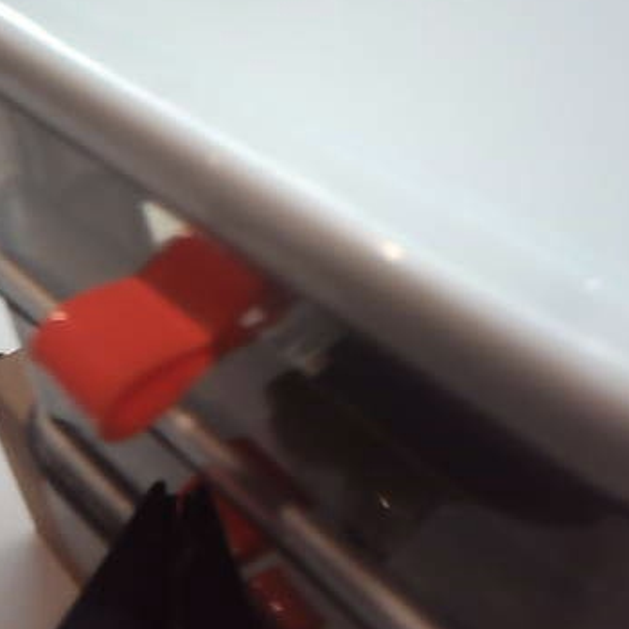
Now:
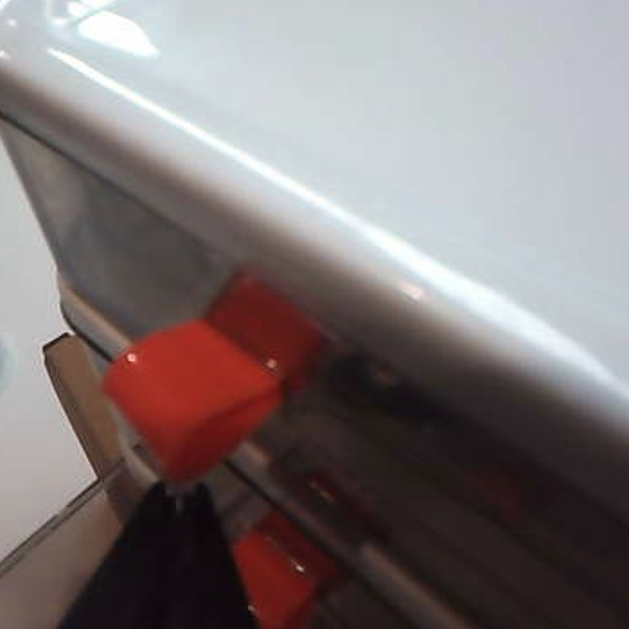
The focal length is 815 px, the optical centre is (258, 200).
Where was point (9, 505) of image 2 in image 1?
out of view
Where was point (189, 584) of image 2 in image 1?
on the gripper
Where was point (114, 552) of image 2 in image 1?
on the gripper
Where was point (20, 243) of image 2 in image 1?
out of view
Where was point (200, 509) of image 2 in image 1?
on the gripper
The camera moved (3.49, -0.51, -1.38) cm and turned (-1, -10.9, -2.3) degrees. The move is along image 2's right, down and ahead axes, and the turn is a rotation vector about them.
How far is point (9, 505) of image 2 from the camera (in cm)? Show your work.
Same point in image 1: out of view, so can't triangulate
Depth ≈ 34.3 cm
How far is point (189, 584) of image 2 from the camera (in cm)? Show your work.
Same point in image 1: it moves with the camera, so can't triangulate
Depth ≈ 8.2 cm
